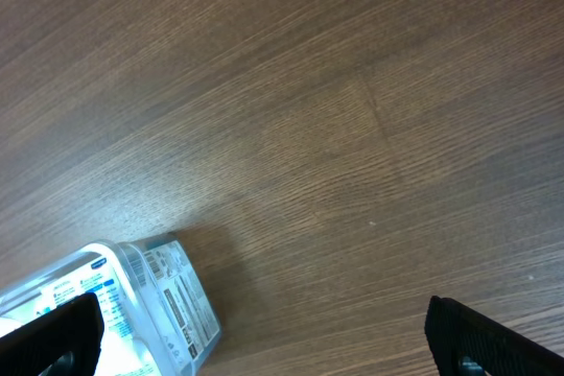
Input: Give me the side offset to the container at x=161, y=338, measured from the fingertips.
Output: Close to 0.077 m to the left.
Input: Tell me the distance between the camera and the container.
Output: Somewhere near 0.231 m.
